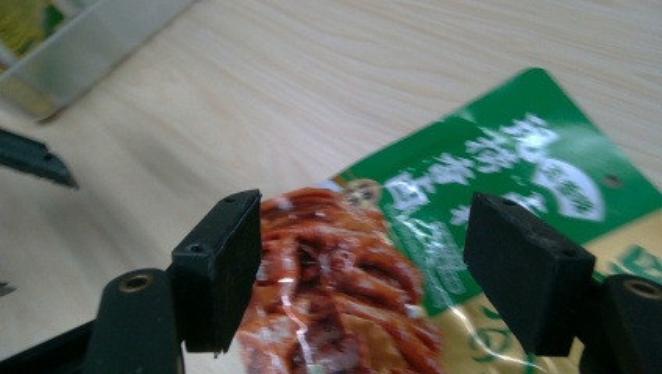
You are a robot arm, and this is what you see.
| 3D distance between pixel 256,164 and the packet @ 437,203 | 12.3 centimeters |
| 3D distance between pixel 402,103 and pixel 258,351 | 17.8 centimeters |
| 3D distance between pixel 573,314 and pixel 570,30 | 24.4 centimeters |
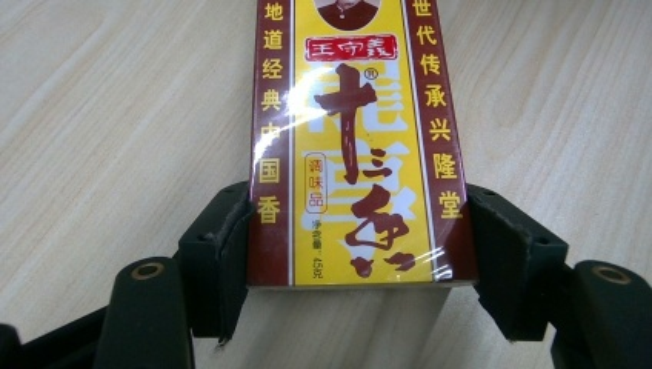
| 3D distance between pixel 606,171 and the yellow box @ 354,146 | 9.6 centimeters |
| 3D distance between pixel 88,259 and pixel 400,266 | 10.1 centimeters |
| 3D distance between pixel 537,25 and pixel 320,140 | 11.2 centimeters |
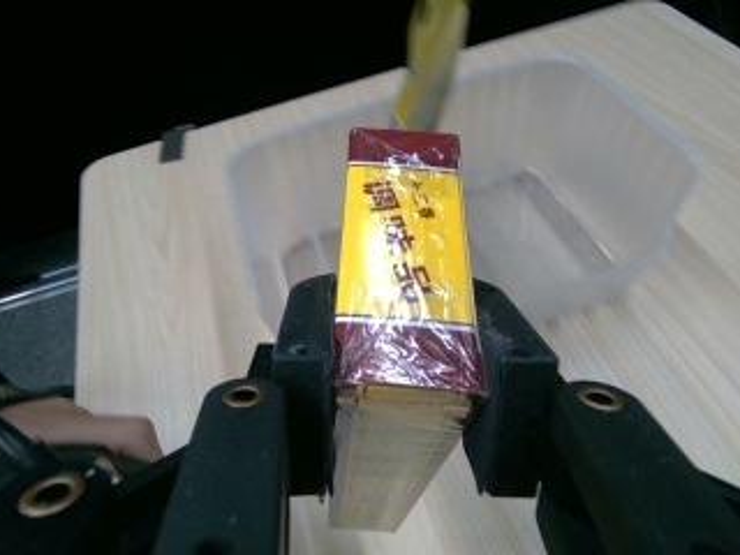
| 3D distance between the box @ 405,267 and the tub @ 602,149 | 29.1 centimeters |
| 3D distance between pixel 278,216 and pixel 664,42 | 40.8 centimeters |
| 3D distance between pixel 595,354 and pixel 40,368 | 116.9 centimeters |
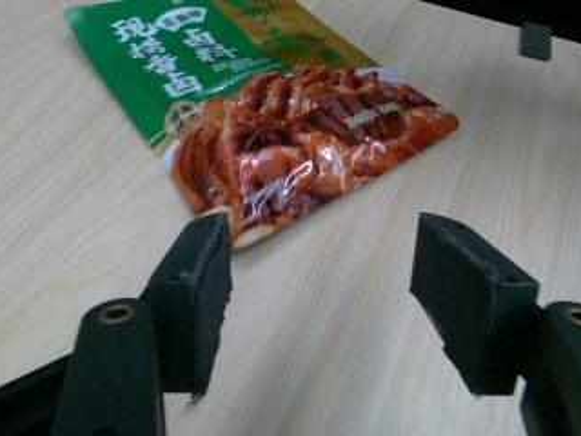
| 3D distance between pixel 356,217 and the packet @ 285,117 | 7.2 centimeters |
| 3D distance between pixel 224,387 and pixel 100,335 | 10.3 centimeters |
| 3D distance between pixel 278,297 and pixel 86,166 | 13.0 centimeters |
